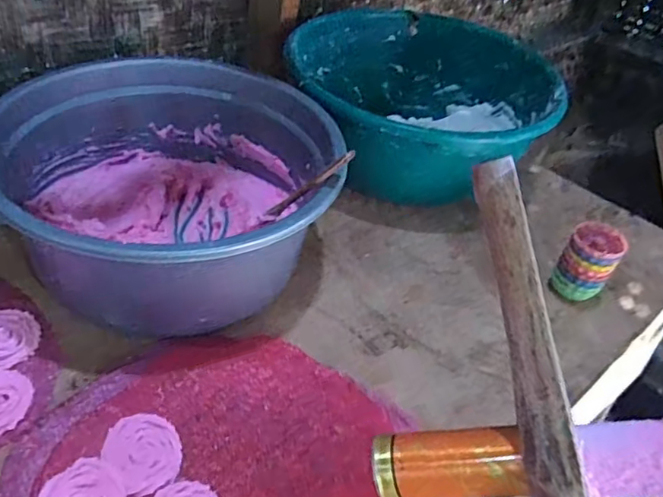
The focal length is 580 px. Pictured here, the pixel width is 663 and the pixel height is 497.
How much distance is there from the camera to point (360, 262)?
2.680 ft

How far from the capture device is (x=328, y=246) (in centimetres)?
83.0

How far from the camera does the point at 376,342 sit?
2.328 ft

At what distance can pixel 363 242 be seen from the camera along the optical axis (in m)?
0.852

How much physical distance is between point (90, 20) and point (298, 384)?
654mm

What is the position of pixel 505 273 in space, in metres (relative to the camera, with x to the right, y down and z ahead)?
(0.081, 0.011, 0.278)

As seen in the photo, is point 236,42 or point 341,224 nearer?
point 341,224

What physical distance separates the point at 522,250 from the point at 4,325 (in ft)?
1.914

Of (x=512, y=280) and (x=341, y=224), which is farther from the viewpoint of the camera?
(x=341, y=224)

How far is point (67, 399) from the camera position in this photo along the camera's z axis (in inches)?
22.71

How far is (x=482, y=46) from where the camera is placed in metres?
1.062

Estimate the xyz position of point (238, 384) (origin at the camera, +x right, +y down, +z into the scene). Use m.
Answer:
(-0.101, 0.146, 0.624)

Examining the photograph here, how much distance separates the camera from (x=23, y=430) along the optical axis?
1.770 ft

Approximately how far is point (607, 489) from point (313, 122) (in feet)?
1.923

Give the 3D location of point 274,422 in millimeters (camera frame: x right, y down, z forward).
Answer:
(-59, 179, 595)

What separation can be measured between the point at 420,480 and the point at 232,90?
2.147 feet

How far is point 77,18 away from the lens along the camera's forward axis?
86.8cm

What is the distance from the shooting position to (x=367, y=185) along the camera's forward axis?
88.4 cm

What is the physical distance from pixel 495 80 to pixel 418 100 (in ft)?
0.518

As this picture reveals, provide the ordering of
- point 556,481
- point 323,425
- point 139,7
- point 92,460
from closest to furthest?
point 556,481 < point 92,460 < point 323,425 < point 139,7

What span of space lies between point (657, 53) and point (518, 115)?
121.4 cm

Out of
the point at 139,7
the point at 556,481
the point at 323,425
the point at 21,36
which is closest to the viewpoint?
the point at 556,481

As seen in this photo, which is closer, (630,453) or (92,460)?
(630,453)
